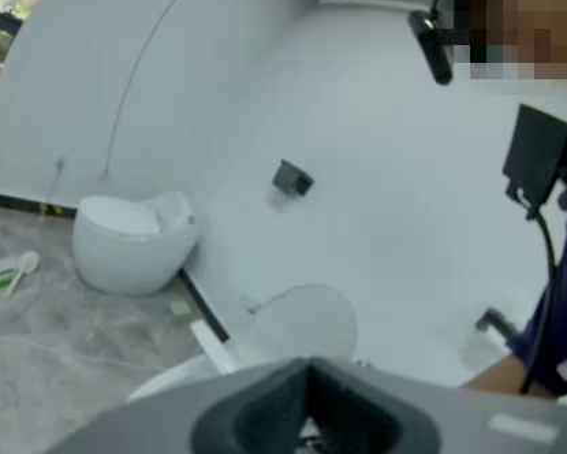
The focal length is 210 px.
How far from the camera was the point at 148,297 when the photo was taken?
3.761ft

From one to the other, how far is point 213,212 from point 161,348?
0.897 m

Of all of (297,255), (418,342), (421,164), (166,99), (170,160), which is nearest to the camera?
(418,342)

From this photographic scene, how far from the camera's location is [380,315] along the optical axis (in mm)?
745

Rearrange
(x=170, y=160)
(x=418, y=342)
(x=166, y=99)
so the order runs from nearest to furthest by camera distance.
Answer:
1. (x=418, y=342)
2. (x=166, y=99)
3. (x=170, y=160)

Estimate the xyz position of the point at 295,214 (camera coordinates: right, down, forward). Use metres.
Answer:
(0.062, -0.068, 1.061)

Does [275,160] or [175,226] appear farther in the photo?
[275,160]

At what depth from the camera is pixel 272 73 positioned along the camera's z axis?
1.425m

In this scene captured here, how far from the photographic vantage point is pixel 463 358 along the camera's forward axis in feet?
1.719

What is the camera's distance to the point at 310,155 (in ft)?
3.557

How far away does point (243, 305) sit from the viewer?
1.129 metres

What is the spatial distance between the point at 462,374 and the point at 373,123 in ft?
3.956

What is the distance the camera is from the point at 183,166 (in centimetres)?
172.0

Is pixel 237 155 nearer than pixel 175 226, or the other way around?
pixel 175 226

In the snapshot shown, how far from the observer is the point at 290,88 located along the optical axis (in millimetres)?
1287

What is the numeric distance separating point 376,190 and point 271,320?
0.696m

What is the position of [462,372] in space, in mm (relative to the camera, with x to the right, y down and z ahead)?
(707, 563, 510)

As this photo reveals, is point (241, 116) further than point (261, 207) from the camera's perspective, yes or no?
Yes

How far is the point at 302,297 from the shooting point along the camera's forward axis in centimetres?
61.7

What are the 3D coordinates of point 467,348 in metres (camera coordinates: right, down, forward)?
(0.717, 0.455, 0.527)

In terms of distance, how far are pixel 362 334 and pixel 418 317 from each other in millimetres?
248

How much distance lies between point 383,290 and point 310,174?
67.0 centimetres

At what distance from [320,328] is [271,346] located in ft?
0.602
